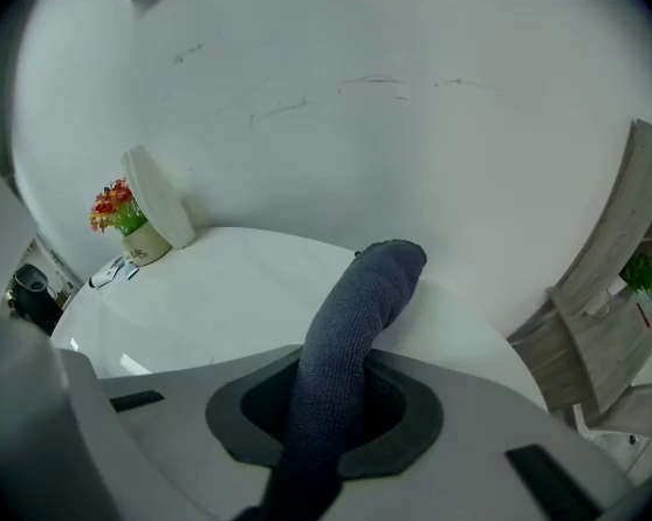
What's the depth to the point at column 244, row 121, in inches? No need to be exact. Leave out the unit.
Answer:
8
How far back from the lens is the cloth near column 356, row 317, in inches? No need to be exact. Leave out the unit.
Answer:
3
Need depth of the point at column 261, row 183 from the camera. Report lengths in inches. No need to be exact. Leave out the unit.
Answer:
11
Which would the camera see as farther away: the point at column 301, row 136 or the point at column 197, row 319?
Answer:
point at column 301, row 136
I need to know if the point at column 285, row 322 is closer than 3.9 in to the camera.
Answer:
No.
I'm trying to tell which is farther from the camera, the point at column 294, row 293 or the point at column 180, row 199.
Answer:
point at column 180, row 199
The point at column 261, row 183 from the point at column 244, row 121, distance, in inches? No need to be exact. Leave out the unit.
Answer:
4
